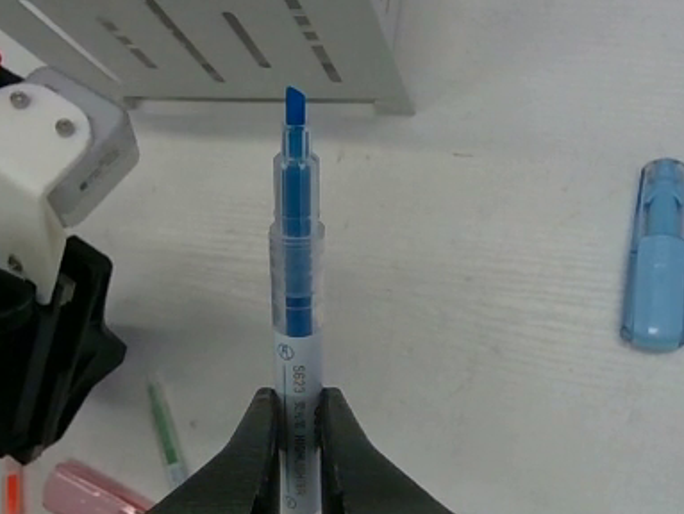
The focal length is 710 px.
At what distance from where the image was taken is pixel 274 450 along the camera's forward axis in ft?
0.345

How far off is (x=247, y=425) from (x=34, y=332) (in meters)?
0.162

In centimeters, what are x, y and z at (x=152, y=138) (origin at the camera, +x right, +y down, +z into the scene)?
(-11.0, -6.9, 40.9)

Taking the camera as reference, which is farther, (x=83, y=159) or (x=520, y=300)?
(x=520, y=300)

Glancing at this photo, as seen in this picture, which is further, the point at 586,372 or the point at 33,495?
the point at 33,495

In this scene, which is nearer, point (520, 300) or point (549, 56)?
point (520, 300)

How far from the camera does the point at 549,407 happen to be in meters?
0.319

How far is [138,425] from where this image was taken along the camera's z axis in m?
0.370

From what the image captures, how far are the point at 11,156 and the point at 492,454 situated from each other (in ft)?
0.772

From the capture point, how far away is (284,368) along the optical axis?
0.133m

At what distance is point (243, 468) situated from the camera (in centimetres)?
9.7

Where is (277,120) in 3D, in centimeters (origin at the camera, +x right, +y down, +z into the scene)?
(-3.6, -7.4, 38.9)

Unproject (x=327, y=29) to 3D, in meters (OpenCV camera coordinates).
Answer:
(-0.006, -0.094, 0.297)

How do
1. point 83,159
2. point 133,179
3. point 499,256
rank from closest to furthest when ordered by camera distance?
1. point 83,159
2. point 499,256
3. point 133,179

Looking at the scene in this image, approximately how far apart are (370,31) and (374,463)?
22.9cm

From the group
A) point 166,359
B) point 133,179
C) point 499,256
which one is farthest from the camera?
point 133,179

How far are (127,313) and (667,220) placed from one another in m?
0.276

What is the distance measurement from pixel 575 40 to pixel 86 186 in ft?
0.816

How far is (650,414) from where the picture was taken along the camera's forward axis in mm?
308

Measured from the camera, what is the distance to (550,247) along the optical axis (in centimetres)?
33.6

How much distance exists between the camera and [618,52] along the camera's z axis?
0.349m

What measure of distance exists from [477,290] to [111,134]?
0.187m

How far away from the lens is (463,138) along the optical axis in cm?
35.9
